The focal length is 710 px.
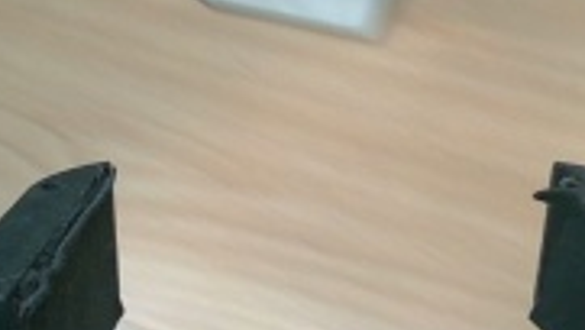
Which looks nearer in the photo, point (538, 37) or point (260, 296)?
point (260, 296)

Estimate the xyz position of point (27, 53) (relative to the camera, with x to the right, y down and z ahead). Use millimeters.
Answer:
(-110, -46, 287)

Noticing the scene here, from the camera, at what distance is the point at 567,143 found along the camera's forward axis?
0.689 feet

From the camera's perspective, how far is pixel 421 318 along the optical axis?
0.181m

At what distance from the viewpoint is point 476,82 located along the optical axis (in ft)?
0.764

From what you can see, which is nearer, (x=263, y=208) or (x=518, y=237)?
(x=518, y=237)

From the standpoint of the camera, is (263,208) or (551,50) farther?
(551,50)

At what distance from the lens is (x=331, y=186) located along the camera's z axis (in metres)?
0.214

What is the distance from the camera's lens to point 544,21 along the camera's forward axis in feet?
0.810

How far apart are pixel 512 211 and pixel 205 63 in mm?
125

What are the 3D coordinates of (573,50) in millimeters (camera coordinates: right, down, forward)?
(93, -38, 235)

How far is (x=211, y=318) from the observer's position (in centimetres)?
19.1

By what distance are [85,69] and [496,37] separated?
0.506 feet

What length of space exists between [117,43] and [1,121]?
0.178 ft

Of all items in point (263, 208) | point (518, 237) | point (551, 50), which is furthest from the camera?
point (551, 50)

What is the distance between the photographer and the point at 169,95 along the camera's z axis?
0.254 meters

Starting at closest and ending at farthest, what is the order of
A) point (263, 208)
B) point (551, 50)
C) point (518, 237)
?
point (518, 237), point (263, 208), point (551, 50)

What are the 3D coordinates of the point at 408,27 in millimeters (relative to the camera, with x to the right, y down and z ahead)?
(42, -50, 256)

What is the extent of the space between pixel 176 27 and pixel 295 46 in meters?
0.054

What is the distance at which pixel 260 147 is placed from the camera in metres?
0.229

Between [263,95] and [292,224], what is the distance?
5.8 centimetres

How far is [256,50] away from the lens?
263 mm

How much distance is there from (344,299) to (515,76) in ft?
0.320
